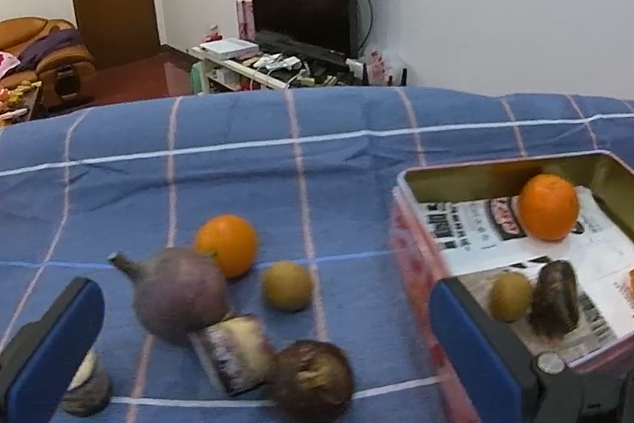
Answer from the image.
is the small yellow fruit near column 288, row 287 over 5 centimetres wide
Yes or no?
no

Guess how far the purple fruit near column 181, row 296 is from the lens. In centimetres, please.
16.5 centimetres

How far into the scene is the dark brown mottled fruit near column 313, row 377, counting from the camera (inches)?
5.2 inches

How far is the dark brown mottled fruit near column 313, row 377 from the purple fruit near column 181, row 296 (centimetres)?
6.8 centimetres

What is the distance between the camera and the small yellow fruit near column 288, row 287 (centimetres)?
19.4 centimetres

